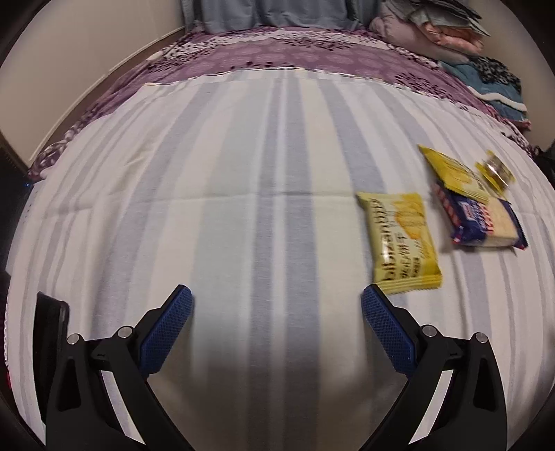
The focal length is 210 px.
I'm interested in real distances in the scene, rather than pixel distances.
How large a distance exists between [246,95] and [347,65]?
18.40 inches

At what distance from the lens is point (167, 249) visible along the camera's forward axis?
0.447ft

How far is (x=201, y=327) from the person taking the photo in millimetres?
110

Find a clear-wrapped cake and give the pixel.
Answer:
(496, 172)

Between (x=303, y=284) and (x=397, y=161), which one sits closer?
(x=303, y=284)

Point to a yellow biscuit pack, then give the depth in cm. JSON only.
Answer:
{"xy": [404, 241], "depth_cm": 11.4}

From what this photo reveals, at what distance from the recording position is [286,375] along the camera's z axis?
95mm

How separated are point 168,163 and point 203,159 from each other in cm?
3.9

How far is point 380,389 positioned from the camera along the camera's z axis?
0.084m

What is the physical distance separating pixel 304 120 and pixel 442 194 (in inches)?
6.04

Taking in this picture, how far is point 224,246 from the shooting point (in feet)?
0.442

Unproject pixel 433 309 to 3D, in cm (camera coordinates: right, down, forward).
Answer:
(10.3, 5.3, 10.3)

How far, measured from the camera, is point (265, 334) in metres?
0.107

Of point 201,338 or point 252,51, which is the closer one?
point 201,338

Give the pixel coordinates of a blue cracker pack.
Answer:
(482,222)

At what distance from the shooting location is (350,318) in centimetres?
10.8

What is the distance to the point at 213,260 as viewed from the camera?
0.427 feet

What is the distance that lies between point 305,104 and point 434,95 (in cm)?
57.0

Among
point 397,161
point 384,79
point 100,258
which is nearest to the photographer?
point 100,258

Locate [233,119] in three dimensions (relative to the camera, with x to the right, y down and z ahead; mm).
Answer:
(-46, -120, 213)
